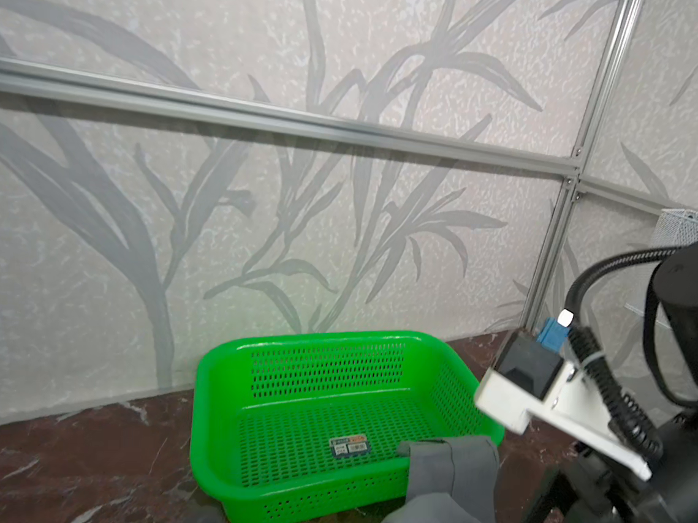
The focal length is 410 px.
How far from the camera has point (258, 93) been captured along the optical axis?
0.609 m

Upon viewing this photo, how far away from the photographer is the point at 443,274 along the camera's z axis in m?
0.862

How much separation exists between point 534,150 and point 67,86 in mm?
756

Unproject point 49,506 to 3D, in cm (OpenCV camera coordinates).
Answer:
(-31.1, 24.8, 49.4)

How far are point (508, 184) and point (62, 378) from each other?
810 mm

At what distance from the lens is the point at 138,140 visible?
0.580 m

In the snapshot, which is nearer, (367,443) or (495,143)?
(367,443)

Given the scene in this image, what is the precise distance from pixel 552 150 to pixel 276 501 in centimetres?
81.4

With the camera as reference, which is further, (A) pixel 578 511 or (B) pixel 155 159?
(B) pixel 155 159

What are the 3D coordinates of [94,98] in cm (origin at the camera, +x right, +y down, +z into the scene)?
(-26.3, -16.0, 52.2)

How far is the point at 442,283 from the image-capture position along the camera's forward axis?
2.860ft

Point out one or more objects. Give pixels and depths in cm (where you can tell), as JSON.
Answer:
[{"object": "small label", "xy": [349, 444], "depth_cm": 58.8}, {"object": "green basket", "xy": [227, 439]}]

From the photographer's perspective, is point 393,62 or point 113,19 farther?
point 393,62

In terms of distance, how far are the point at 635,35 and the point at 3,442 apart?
3.912 feet

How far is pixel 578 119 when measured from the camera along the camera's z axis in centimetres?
85.1

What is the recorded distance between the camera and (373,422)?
63.4cm

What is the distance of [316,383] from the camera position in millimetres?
667

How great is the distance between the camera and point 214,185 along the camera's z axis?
2.070 feet
